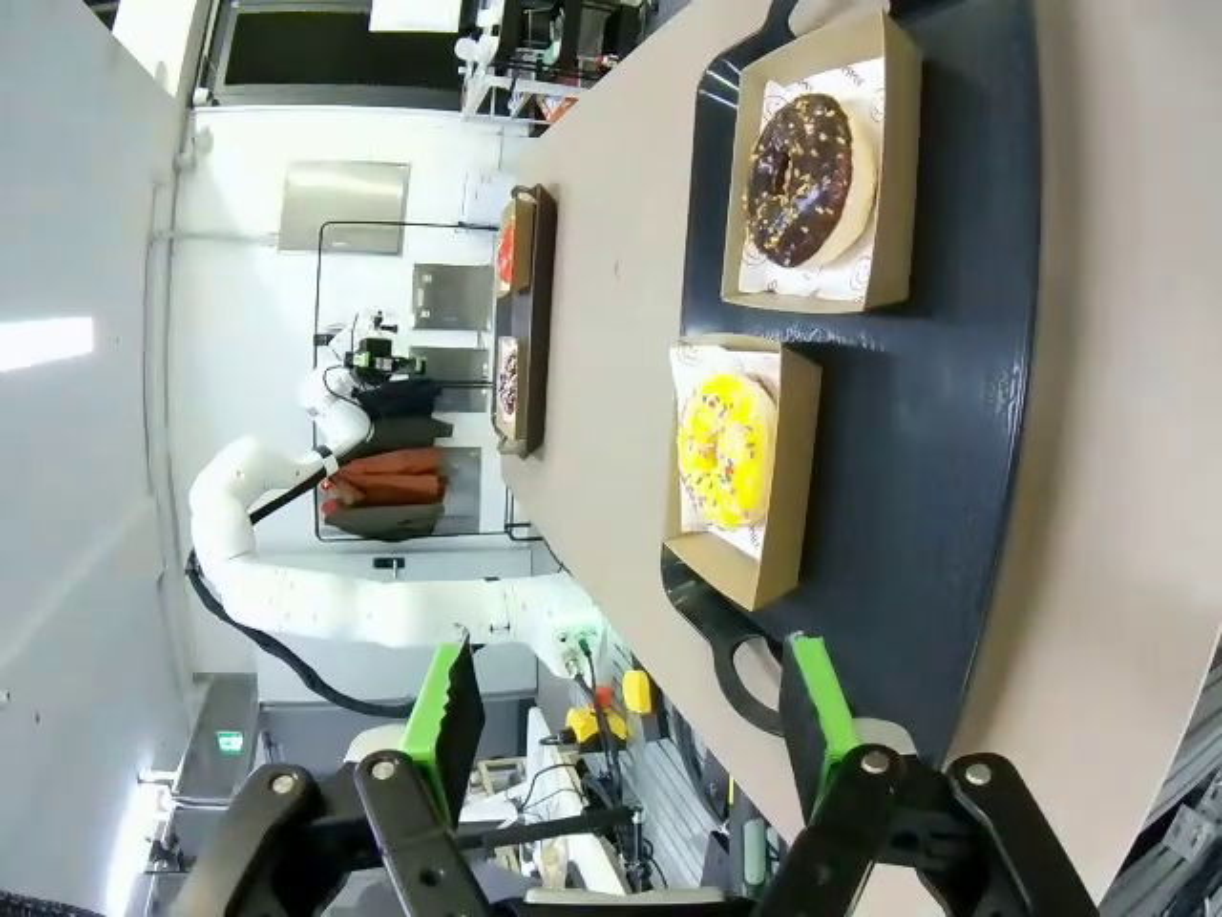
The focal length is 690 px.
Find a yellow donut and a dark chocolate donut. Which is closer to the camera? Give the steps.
Yellow donut: at (728, 425), depth: about 39.0 cm
Dark chocolate donut: at (804, 148), depth: about 31.3 cm
Comparison: 31.3 < 39.0
Closer to the camera: dark chocolate donut
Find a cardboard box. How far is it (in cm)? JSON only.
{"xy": [871, 37], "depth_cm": 27.3}
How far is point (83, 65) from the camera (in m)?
1.918
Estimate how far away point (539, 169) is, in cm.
98.2
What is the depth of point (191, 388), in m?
3.779
